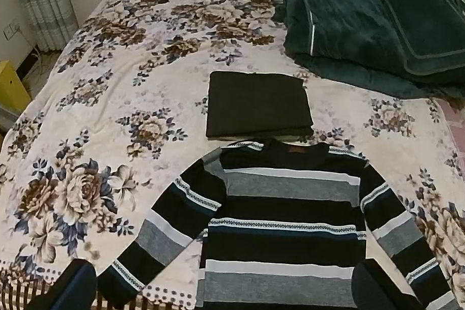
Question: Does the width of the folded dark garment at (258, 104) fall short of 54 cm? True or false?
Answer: true

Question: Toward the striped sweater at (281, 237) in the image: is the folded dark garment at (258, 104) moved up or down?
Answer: down

